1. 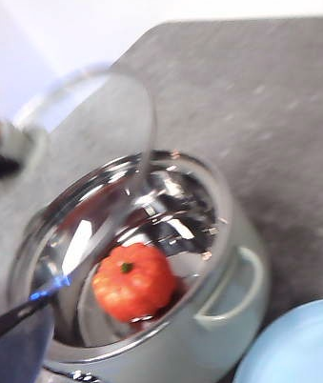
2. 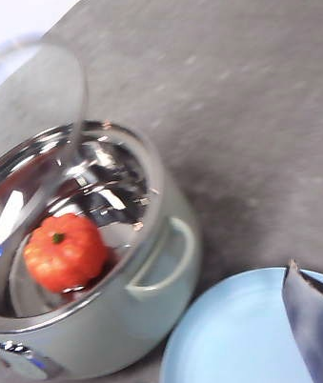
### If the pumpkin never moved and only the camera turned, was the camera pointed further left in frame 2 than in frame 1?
no

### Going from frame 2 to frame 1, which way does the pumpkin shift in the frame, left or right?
right

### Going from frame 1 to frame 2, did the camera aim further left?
no

